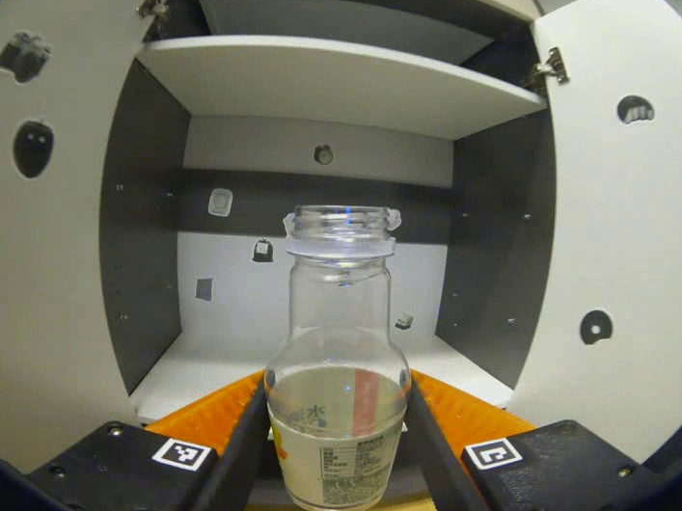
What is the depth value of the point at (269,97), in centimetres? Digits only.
36.6

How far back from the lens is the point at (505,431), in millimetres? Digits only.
83

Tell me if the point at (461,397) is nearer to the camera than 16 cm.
Yes.

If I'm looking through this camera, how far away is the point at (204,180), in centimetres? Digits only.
44.7

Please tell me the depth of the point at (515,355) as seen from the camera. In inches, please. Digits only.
13.4

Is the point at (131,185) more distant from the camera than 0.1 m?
Yes.

